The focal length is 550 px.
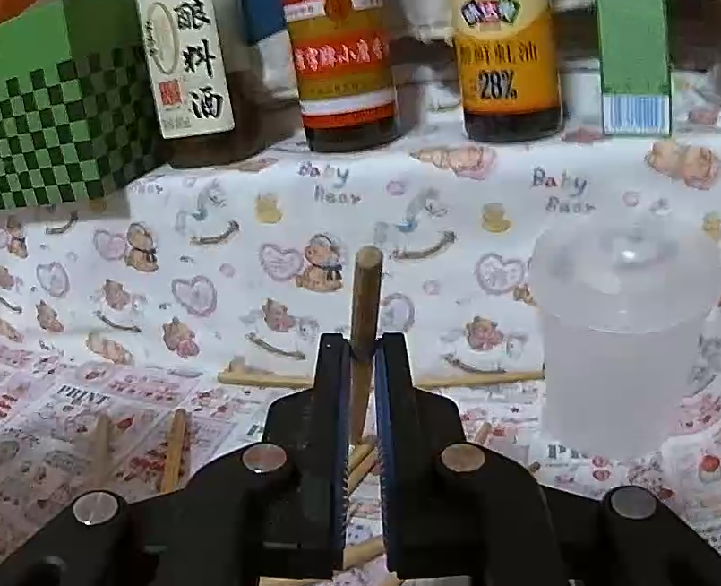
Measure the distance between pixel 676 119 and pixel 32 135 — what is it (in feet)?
1.37

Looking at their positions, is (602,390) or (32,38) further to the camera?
(32,38)

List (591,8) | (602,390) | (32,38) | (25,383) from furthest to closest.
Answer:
1. (25,383)
2. (591,8)
3. (32,38)
4. (602,390)

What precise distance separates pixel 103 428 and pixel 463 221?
0.886ft

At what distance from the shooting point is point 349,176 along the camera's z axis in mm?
305

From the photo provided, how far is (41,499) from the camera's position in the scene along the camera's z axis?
27.2 centimetres

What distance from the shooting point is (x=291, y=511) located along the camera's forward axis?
77 mm

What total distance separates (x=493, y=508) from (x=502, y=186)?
24.0 cm

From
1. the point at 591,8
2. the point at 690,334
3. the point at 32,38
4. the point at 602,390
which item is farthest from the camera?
the point at 591,8

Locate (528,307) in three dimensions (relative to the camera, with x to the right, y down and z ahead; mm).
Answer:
(100, 11, 319)

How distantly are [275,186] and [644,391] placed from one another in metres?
0.23

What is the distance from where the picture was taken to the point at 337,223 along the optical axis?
32.1 centimetres

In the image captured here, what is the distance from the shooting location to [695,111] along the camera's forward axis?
0.29 meters

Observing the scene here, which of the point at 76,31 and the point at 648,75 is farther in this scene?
the point at 76,31

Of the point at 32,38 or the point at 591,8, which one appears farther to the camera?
the point at 591,8

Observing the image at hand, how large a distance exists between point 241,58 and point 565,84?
22.8cm

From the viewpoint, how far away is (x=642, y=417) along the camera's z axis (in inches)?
9.39

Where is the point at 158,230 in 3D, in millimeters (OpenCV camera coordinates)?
(-137, -39, 352)

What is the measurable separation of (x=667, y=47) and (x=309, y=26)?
0.21 m

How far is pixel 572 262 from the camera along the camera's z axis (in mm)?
266

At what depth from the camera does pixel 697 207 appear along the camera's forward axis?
26.6cm

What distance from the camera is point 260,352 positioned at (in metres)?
0.38

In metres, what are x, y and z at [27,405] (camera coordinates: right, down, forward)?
(-0.256, 0.097, 0.366)
